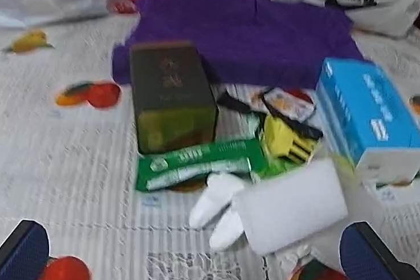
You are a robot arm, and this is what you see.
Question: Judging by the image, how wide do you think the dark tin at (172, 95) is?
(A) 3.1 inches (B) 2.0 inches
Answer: (A) 3.1 inches

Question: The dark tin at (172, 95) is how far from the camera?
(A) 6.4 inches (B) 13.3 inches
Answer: (B) 13.3 inches

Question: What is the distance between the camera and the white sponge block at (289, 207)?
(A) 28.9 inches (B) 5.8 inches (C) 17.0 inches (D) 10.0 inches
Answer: (D) 10.0 inches

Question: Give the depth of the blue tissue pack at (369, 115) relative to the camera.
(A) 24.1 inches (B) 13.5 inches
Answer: (B) 13.5 inches

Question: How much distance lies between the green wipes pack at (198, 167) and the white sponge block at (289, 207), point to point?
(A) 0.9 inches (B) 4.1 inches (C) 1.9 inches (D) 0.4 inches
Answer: (B) 4.1 inches

